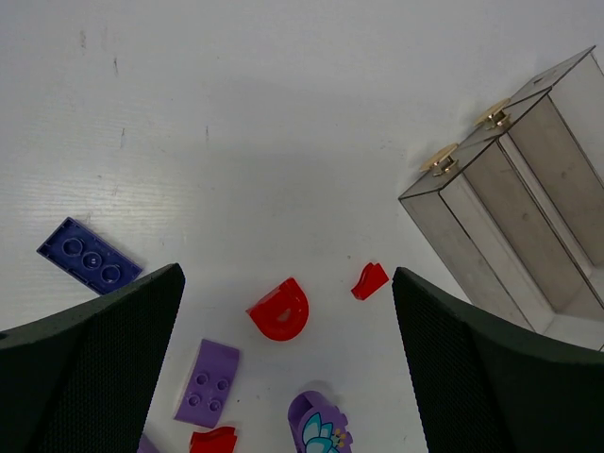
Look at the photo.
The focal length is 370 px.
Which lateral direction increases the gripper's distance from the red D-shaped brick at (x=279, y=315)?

Right

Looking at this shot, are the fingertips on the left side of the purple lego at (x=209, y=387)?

No

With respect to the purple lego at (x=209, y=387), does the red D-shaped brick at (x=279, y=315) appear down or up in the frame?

Up

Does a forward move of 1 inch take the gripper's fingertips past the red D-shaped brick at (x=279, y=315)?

No

